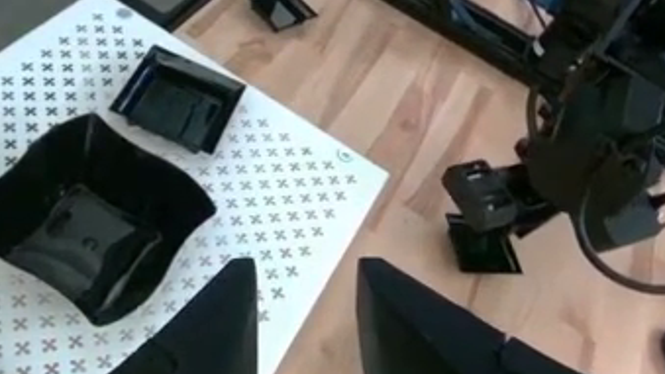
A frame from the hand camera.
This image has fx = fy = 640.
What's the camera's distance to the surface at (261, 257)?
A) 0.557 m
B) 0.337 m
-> B
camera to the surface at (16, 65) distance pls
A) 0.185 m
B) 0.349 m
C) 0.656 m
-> B
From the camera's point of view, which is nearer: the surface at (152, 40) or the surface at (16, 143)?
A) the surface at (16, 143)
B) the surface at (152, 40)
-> A
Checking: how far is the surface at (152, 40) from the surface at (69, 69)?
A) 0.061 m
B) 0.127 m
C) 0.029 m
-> A
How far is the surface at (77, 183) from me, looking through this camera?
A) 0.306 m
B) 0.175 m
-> A
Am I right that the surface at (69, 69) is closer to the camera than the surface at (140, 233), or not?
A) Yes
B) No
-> B
